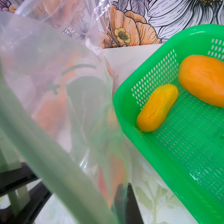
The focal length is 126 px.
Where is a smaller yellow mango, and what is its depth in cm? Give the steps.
Location: (157, 107)
Edge pixels: (147, 101), (167, 114)
Span in the image = sqrt((167 - 147)^2 + (114 - 101)^2) = 24 px
Physical span ≈ 5.1 cm
Depth = focal length * physical span / span in the image = 126 * 5.1 / 24 = 26.8 cm
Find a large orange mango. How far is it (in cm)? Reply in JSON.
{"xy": [220, 82], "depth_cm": 22.3}
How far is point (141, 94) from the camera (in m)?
0.285
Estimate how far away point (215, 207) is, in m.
0.199
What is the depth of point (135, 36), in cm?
42.7
